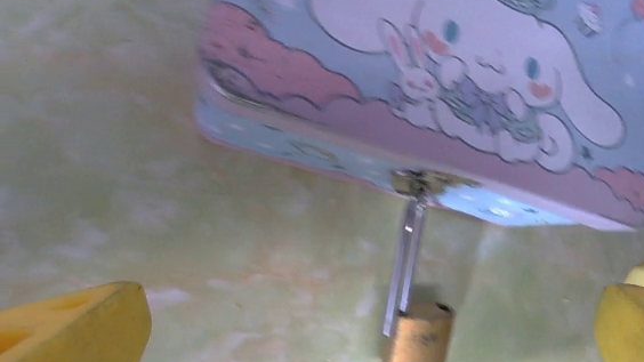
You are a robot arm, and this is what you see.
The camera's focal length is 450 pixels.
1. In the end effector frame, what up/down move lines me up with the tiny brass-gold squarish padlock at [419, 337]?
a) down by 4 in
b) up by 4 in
a
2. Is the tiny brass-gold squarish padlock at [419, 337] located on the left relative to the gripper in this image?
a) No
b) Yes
a
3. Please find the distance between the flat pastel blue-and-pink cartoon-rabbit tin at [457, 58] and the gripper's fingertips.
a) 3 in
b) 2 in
a
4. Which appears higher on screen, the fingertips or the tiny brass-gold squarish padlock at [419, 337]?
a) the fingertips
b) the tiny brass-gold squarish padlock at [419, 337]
a
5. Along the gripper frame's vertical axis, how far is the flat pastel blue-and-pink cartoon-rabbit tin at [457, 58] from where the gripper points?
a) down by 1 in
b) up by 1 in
b
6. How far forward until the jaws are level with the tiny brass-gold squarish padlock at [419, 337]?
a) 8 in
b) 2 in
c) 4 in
b
